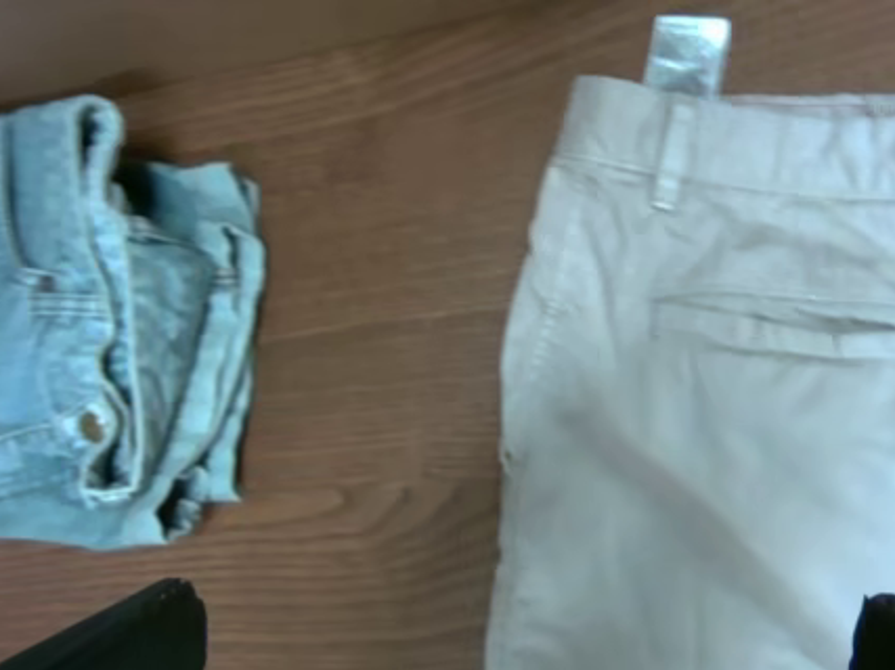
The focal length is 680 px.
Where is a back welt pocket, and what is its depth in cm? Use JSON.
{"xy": [812, 327], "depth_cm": 32.8}
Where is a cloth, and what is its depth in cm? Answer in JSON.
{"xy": [61, 264], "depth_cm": 37.5}
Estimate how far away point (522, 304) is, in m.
0.36
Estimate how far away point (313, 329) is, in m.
0.39
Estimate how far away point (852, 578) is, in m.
0.32
